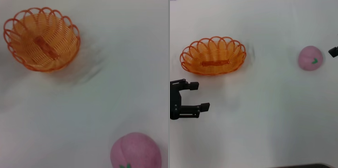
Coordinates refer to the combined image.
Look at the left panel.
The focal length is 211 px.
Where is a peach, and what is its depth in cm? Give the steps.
Pixel: (135, 151)
Edges: (111, 150), (159, 150)
Size in the image = 159 - 111 = 48 px
Actual size: about 6.3 cm
Depth = focal length * actual size / size in the image = 211 * 6.3 / 48 = 27.7 cm
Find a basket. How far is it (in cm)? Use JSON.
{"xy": [41, 38], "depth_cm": 44.8}
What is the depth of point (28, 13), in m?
0.506
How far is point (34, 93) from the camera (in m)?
0.390
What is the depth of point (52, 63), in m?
0.405
